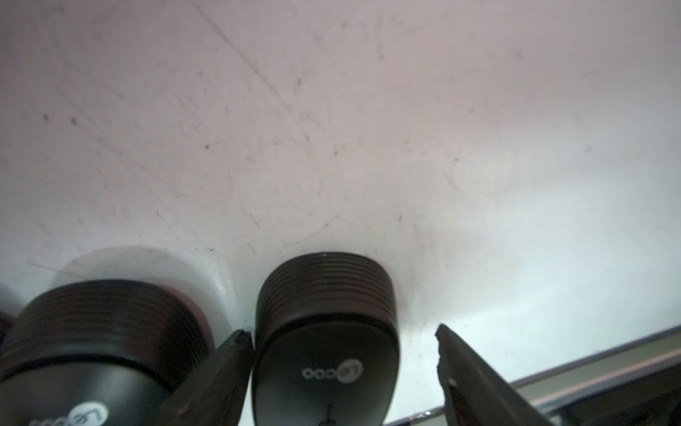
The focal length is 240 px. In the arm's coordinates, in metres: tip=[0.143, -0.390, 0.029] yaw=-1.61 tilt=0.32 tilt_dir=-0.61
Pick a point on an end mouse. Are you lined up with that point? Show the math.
End mouse: at (326, 339)
Going straight down, the gripper lands at: (341, 344)
Offset right in the image ≈ -0.006 m
Offset up in the image ≈ 0.009 m
Image right, in the arm's axes = (cos(yaw), sin(yaw)) = (cos(-1.61), sin(-1.61)) = (-0.039, -0.999)
Image up, in the arm's axes = (-sin(yaw), cos(yaw)) = (0.999, -0.039)
Move = offset right · image right + offset up · image up = -0.006 · (-0.039, -0.999) + 0.009 · (0.999, -0.039) = (0.009, 0.006) m
New position = tip + move = (0.143, -0.390) + (0.009, 0.006) = (0.152, -0.384) m
Distance to move = √(0.009² + 0.006²) = 0.011 m
Lined up (within 0.02 m)? 0.011 < 0.02, so yes
